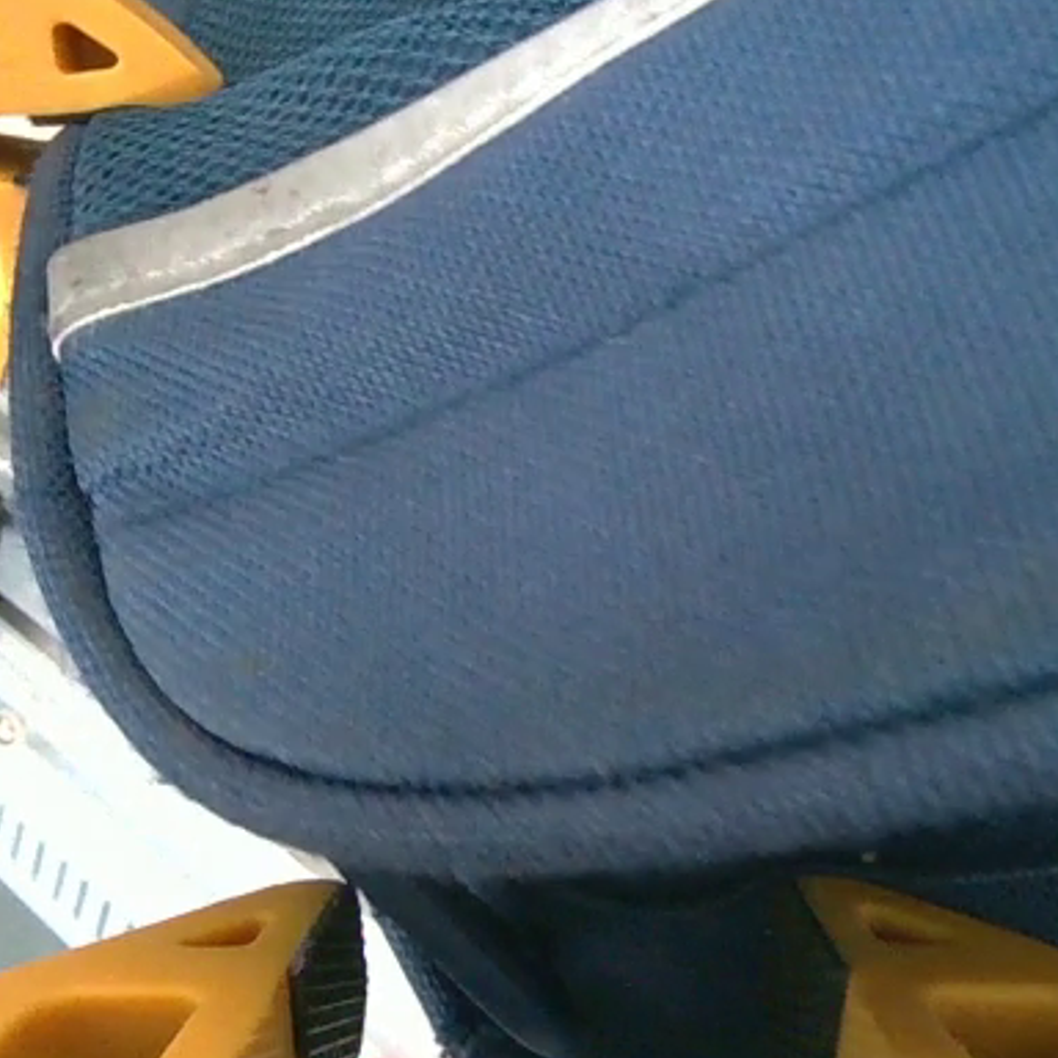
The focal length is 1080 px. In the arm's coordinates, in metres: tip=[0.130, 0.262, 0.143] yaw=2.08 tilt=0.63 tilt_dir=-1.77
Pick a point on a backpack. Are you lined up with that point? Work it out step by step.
Backpack: pixel (786, 378)
Spot straight below the gripper: (905, 687)
Offset right in the image ≈ 0.023 m, ignoring height (the point only appears left of the landing spot because of the viewpoint)
Offset up in the image ≈ 0.048 m
Image right, in the arm's axes = (cos(yaw), sin(yaw)) = (cos(2.08), sin(2.08)) = (-0.487, 0.873)
Image up, in the arm's axes = (-sin(yaw), cos(yaw)) = (-0.873, -0.487)
Move = offset right × image right + offset up × image up = 0.023 × (-0.487, 0.873) + 0.048 × (-0.873, -0.487) = (-0.053, -0.003) m
Target = tip + move = (0.130, 0.262) + (-0.053, -0.003) = (0.077, 0.259) m
Length of the move = √((-0.053)² + (-0.003)²) = 0.053 m
Lined up (within 0.02 m)? 0.053 ≥ 0.02, so no
